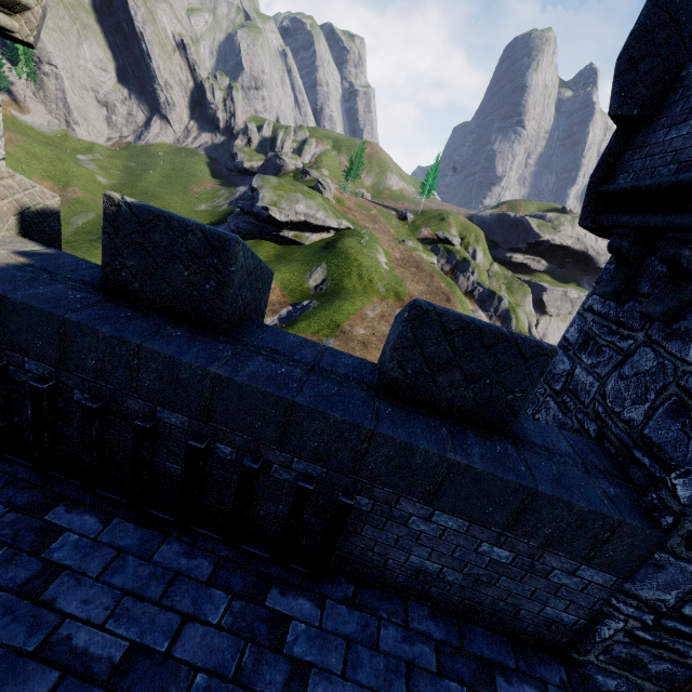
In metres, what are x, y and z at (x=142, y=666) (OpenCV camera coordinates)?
(-1.43, 2.25, 2.43)

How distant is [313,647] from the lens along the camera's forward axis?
281cm

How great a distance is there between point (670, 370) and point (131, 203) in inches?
211

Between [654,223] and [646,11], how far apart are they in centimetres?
292

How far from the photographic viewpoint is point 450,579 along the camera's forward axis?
10.7 ft

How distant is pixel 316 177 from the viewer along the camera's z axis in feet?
194

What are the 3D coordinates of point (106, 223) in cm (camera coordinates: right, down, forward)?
(-225, -115, 326)

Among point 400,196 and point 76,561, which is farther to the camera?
point 400,196

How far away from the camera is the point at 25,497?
10.5 feet

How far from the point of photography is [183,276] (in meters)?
3.32

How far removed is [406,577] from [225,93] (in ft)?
318

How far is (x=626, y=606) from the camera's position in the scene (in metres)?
3.00

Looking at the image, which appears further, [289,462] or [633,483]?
[633,483]

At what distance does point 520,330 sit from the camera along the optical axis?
45.6m

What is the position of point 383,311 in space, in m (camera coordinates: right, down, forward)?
(3.69, -3.37, 34.22)

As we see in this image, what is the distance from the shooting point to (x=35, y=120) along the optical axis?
61.4 metres

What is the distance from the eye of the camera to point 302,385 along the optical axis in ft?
10.1

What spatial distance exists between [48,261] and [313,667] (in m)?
4.70

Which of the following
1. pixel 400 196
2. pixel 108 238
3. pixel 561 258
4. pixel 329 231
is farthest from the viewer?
pixel 400 196

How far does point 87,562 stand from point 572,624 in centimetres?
434

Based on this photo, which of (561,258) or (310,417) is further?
(561,258)

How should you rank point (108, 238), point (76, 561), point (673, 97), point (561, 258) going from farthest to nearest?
point (561, 258), point (673, 97), point (108, 238), point (76, 561)

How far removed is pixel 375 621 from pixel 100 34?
106 meters
